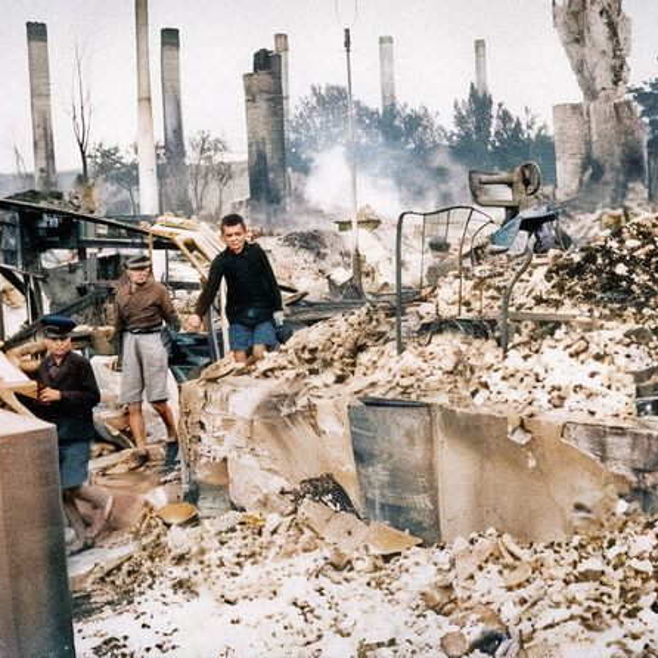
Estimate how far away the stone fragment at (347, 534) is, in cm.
453.1
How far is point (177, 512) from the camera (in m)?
5.520
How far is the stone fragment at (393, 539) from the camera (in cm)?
428.5
